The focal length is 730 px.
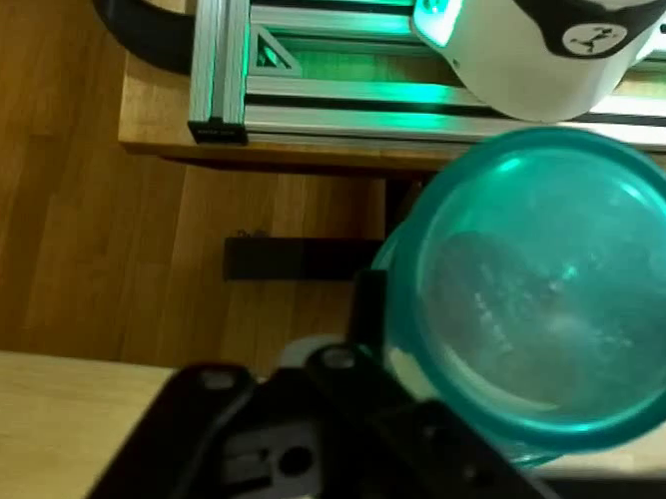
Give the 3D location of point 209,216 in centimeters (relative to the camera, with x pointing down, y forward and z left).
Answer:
(-6.2, 136.5, 22.3)

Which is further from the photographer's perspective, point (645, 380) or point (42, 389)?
point (42, 389)

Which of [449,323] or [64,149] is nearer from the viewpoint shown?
[449,323]

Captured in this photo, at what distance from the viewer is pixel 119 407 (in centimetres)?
43.2

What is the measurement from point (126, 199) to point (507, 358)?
1295mm

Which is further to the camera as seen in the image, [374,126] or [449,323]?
[374,126]

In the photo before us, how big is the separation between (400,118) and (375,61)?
0.049m

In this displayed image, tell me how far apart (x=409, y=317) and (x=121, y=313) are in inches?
48.95

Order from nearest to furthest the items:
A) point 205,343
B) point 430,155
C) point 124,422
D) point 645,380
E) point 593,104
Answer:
point 645,380 < point 124,422 < point 593,104 < point 430,155 < point 205,343

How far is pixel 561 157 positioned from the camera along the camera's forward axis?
0.154 metres

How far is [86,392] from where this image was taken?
43.3 cm

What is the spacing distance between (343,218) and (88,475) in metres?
0.973

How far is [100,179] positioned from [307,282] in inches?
16.58

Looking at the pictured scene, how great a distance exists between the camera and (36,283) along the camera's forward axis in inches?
52.55

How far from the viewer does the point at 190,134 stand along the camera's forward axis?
1.793ft

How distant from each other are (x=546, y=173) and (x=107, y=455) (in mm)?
349

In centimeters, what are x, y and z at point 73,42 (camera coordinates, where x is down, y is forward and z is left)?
(-39.4, 143.2, 48.8)

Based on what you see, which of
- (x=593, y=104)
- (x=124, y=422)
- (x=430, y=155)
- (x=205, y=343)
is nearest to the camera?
(x=124, y=422)

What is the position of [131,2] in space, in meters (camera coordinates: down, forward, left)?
(-0.175, 0.528, 0.141)

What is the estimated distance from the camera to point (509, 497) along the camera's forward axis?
8.2 cm

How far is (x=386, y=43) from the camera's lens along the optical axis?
1.755ft

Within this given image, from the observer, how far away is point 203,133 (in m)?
0.520

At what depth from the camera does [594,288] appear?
14.7cm
